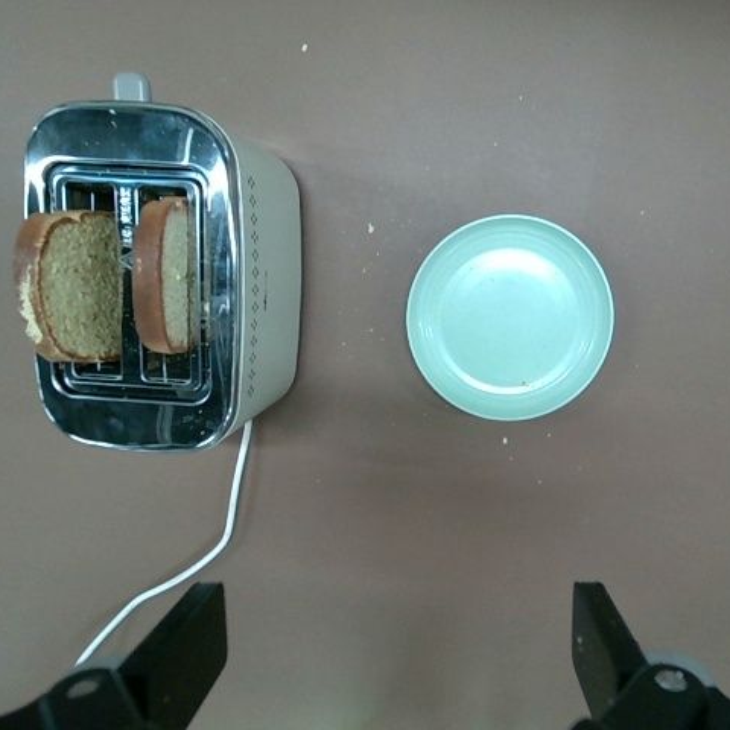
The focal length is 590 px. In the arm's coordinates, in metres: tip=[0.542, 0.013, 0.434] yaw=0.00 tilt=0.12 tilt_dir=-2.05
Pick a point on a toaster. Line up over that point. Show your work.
Toaster: pixel (114, 155)
Spot straight below the gripper: (452, 347)
Gap right in the image ≈ -0.221 m
Gap up in the image ≈ 0.164 m
Image right, in the arm's axes = (cos(yaw), sin(yaw)) = (cos(0.00), sin(0.00)) = (1.000, 0.000)
Image up, in the arm's axes = (-sin(yaw), cos(yaw)) = (0.000, 1.000)
Move = gap right × image right + gap up × image up = -0.221 × (1.000, 0.000) + 0.164 × (0.000, 1.000) = (-0.221, 0.164) m
Goal = tip + move = (0.542, 0.013) + (-0.221, 0.164) = (0.321, 0.177) m
Distance to move = √((-0.221)² + 0.164²) = 0.275 m
Lined up to begin with (within 0.02 m)? 0.275 ≥ 0.02, so no
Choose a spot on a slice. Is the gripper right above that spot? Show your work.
Slice: pixel (66, 251)
Spot straight below the gripper: (452, 347)
Gap right in the image ≈ -0.249 m
Gap up in the image ≈ 0.101 m
Image right, in the arm's axes = (cos(yaw), sin(yaw)) = (cos(0.00), sin(0.00)) = (1.000, 0.000)
Image up, in the arm's axes = (-sin(yaw), cos(yaw)) = (0.000, 1.000)
Move = gap right × image right + gap up × image up = -0.249 × (1.000, 0.000) + 0.101 × (0.000, 1.000) = (-0.249, 0.101) m
Goal = tip + move = (0.542, 0.013) + (-0.249, 0.101) = (0.293, 0.114) m
Distance to move = √((-0.249)² + 0.101²) = 0.269 m
Lined up (within 0.02 m)? 0.269 ≥ 0.02, so no
